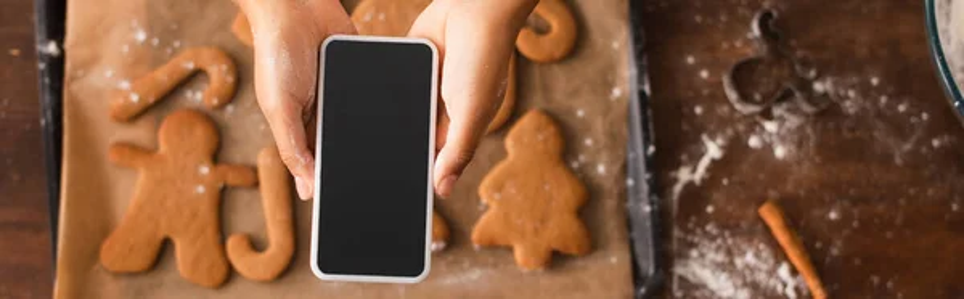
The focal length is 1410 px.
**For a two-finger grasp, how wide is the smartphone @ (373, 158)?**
6.8 cm

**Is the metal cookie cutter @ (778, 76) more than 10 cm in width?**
no

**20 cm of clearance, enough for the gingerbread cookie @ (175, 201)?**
yes

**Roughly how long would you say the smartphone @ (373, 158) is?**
14.1 cm

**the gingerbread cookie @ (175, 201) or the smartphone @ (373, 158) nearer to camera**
the smartphone

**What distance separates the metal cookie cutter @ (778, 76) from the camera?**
102.0 cm

